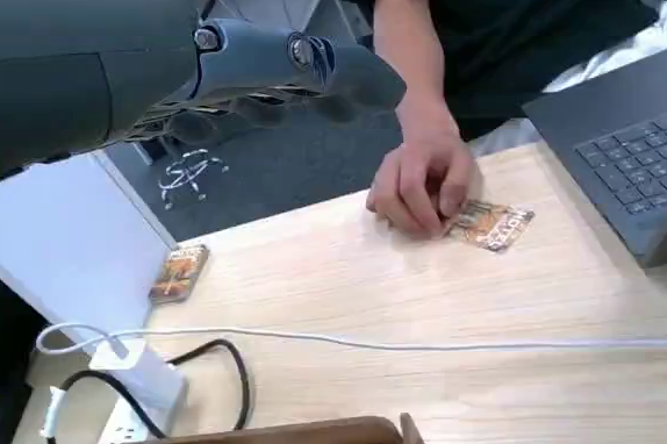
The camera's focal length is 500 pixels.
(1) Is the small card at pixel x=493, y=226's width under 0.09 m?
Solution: Yes.
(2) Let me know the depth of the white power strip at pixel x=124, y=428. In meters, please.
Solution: 0.419 m.
